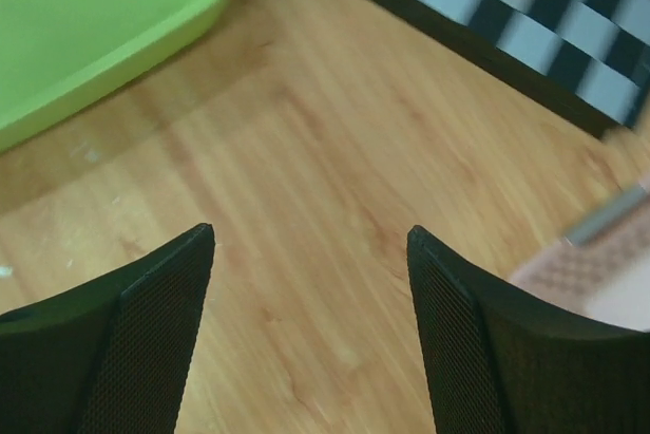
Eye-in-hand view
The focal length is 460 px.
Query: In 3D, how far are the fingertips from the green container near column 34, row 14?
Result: I estimate 33.0cm.
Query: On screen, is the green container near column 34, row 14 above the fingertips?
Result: Yes.
